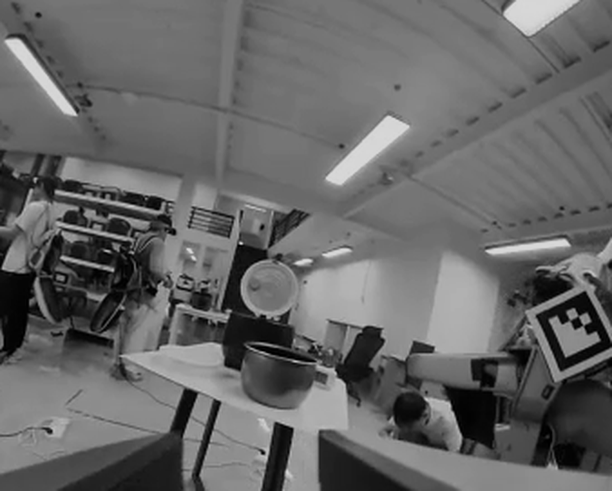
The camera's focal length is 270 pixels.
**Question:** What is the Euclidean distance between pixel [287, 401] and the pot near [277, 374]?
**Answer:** approximately 0.08 m

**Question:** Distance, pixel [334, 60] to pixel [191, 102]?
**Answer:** approximately 1.50 m

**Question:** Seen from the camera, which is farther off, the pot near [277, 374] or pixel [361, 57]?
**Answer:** pixel [361, 57]

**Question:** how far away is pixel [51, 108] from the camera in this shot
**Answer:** approximately 2.52 m

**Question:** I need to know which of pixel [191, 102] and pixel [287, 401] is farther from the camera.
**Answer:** pixel [191, 102]

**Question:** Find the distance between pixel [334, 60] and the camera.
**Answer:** approximately 1.98 m

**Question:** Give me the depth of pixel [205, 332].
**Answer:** approximately 4.04 m

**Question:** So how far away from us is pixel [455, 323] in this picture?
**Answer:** approximately 3.87 m

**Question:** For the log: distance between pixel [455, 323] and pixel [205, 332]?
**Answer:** approximately 3.90 m

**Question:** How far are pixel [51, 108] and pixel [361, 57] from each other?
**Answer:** approximately 3.66 m

